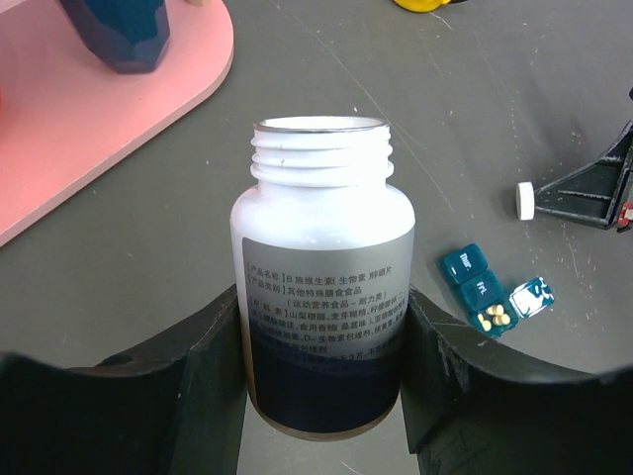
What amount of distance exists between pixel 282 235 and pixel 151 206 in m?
0.31

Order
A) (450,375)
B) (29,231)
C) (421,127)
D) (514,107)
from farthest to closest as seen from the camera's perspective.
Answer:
(514,107), (421,127), (29,231), (450,375)

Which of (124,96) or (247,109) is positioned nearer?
(124,96)

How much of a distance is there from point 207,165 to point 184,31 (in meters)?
0.14

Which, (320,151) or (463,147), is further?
(463,147)

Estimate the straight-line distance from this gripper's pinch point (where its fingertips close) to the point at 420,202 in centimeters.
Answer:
28.1

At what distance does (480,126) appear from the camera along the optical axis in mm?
443

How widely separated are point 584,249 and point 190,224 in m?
0.42

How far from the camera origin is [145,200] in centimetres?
35.9

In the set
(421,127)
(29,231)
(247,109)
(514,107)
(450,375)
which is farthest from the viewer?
(514,107)

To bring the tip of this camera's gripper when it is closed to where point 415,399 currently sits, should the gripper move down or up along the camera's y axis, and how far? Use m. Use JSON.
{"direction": "down", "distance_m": 0.026}

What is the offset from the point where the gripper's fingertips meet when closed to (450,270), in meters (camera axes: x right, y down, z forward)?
(0.122, 0.012, 0.217)

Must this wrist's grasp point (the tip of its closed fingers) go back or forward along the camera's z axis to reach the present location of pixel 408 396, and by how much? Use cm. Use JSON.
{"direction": "back", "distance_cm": 3.3}

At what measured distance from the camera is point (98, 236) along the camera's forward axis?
34.4cm

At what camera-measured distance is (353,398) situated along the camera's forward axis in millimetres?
103

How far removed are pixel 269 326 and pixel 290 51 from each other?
1.321 ft

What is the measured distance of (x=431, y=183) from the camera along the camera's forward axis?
0.41m

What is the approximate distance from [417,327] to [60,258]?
1.121ft

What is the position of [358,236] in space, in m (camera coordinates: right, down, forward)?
(0.008, -0.001, 0.088)

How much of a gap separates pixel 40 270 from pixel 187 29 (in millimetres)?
266

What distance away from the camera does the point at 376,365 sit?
0.10m

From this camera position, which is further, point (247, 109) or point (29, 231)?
point (247, 109)

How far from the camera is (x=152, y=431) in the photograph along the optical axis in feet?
0.20

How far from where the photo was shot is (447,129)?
43.5 cm

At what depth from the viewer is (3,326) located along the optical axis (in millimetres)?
313

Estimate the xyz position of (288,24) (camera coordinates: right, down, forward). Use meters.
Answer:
(-0.038, -0.245, 0.438)

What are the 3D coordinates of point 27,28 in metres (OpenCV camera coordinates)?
(-0.274, -0.195, 0.356)
